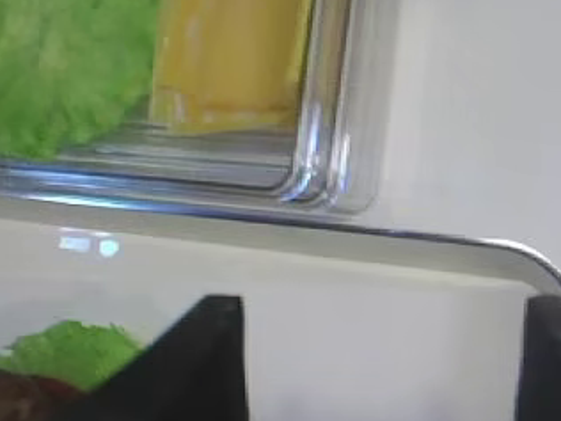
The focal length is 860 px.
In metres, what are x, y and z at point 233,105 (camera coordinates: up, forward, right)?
(0.037, 0.305, -0.016)

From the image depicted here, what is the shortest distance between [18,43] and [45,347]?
0.12 meters

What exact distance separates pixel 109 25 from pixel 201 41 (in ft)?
0.16

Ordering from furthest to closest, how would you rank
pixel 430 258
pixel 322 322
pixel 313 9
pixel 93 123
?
pixel 93 123 > pixel 322 322 > pixel 430 258 > pixel 313 9

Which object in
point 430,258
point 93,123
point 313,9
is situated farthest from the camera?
point 93,123

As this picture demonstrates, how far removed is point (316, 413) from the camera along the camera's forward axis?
313 millimetres

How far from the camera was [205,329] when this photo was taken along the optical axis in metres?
0.11

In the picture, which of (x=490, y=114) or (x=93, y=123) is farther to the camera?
(x=93, y=123)

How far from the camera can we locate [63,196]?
33.9cm

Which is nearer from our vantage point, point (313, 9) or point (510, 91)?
point (313, 9)

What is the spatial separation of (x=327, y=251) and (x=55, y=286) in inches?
4.98

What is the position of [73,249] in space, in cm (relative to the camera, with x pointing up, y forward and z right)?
(-1.6, 37.6, -8.5)

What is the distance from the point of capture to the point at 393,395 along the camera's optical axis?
0.30m

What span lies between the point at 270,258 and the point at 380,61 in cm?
8.5

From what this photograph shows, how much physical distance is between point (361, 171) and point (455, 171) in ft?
0.11

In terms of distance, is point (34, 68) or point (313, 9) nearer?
point (313, 9)

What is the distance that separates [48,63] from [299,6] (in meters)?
0.12

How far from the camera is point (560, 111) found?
0.29 meters

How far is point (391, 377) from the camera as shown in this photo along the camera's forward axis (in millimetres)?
302

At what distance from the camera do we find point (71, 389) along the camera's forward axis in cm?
33.0

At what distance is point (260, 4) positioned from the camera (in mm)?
300

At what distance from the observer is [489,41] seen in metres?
0.30

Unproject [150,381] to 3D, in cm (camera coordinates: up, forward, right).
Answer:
(-1.8, 9.3, -1.3)
